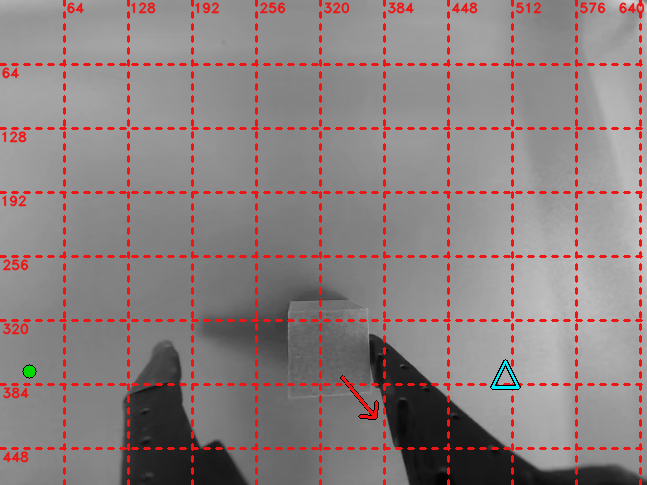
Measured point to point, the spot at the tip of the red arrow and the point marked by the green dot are 18 centimeters apart.
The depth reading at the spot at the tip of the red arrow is 13 centimeters.
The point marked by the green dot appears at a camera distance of 12 centimeters.
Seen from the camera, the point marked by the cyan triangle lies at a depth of 14 centimeters.
